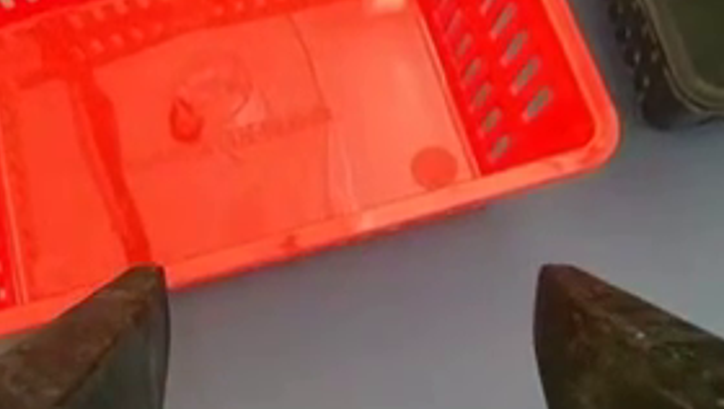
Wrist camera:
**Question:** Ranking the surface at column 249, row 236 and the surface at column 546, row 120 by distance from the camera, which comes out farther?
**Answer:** the surface at column 249, row 236

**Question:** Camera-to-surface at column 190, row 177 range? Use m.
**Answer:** roughly 0.216 meters

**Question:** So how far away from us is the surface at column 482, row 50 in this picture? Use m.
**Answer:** roughly 0.200 meters

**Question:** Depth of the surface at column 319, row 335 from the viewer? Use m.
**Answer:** roughly 0.207 meters

